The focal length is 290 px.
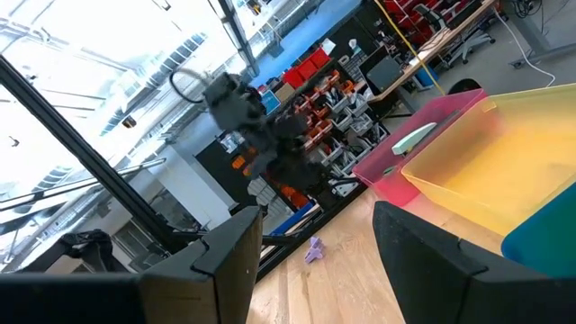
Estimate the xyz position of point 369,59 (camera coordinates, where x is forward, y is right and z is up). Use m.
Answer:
(2.209, 0.612, 0.792)

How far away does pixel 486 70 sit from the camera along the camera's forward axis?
327.5 cm

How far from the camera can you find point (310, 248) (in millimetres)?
608

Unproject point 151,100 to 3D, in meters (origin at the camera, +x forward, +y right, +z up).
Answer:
(4.438, -2.113, 0.972)

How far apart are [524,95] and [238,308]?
0.48 meters

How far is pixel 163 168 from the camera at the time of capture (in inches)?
198.30

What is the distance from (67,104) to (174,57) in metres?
1.48

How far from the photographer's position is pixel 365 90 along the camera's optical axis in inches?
95.83

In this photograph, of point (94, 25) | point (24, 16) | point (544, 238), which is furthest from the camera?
point (94, 25)

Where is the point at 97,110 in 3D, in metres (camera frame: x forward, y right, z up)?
(3.999, -2.662, 0.742)

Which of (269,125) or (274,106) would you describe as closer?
(269,125)

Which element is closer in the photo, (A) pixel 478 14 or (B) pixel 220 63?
(A) pixel 478 14

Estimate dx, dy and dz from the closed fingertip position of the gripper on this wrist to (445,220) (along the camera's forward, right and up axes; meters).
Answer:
(0.297, 0.210, -0.061)

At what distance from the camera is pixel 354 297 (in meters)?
0.41

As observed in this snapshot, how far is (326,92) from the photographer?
2.27 m

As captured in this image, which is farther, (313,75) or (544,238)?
(313,75)

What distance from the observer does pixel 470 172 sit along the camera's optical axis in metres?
0.45

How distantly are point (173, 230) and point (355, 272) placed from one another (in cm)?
46.0

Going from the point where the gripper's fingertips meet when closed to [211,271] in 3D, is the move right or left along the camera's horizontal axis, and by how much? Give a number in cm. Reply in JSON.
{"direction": "left", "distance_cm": 2.6}

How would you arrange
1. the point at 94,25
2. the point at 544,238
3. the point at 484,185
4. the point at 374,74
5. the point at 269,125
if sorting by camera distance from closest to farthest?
the point at 544,238 < the point at 484,185 < the point at 269,125 < the point at 374,74 < the point at 94,25

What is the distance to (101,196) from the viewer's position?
4.67 metres

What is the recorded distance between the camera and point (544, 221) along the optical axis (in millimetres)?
220

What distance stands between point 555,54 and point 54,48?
184.52 inches

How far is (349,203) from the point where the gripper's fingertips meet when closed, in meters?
0.63

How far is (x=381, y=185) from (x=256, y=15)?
15.623 ft

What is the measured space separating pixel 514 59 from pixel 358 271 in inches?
138.29

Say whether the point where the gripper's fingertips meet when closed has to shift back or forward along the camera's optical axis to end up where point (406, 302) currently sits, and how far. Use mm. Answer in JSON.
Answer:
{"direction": "back", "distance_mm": 28}
